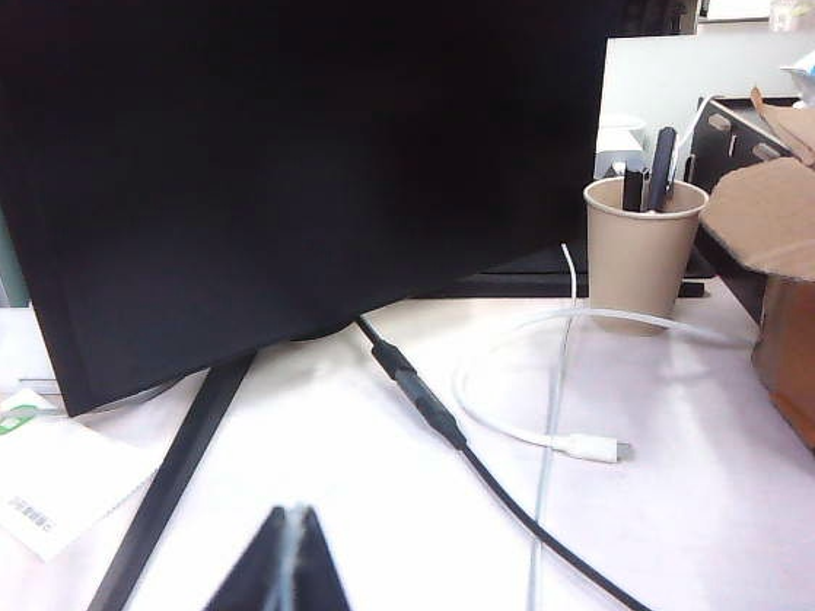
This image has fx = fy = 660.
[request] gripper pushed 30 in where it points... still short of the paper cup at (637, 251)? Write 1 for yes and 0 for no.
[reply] 0
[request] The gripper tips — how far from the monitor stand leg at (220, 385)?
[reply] Approximately 33.1 cm.
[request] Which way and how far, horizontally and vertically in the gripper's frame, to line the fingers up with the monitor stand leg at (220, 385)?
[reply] Left 8.1 cm, then down 18.8 cm.
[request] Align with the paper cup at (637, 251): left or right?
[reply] Right.
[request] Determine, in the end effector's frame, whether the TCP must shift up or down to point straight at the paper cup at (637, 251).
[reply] Down.
